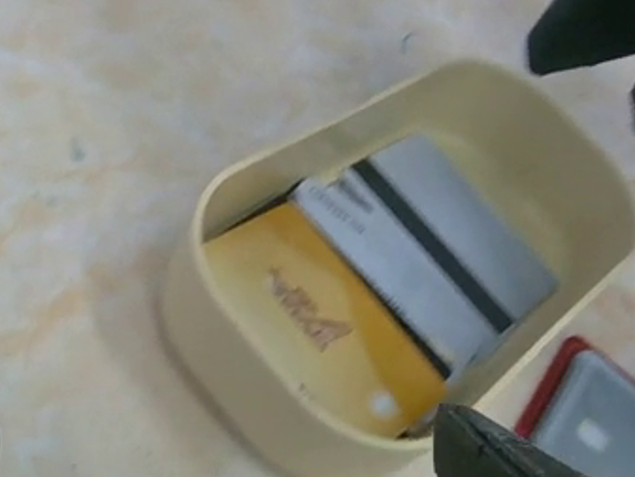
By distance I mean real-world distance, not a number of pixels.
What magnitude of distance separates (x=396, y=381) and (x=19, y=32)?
18.7cm

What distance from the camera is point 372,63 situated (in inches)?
15.17

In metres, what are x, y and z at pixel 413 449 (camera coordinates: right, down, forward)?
(0.025, 0.056, 0.217)

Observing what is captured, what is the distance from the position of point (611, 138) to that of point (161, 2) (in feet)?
0.770

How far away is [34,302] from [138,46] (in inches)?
5.03

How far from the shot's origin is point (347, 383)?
25.6cm

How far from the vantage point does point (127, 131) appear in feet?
0.971

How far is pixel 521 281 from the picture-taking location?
13.07 inches

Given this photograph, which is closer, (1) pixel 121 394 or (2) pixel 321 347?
(1) pixel 121 394

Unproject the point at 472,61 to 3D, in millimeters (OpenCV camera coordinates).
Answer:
(58, -67, 332)

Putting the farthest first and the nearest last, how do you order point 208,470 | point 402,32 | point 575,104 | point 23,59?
point 575,104
point 402,32
point 23,59
point 208,470

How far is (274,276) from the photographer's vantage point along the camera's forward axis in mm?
268

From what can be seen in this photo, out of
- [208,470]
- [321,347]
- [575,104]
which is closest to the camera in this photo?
[208,470]

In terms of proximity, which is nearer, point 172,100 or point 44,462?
point 44,462

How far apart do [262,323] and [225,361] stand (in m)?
0.032

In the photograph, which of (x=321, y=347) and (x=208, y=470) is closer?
(x=208, y=470)

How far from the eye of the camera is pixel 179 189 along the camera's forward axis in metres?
0.291

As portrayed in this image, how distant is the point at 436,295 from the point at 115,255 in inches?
4.56

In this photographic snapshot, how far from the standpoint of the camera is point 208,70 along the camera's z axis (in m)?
0.334

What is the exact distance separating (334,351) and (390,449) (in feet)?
0.174

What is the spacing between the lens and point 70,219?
26.3cm

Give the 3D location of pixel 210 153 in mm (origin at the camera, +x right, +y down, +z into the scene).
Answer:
(-41, -31, 307)

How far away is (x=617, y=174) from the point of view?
33.3 centimetres
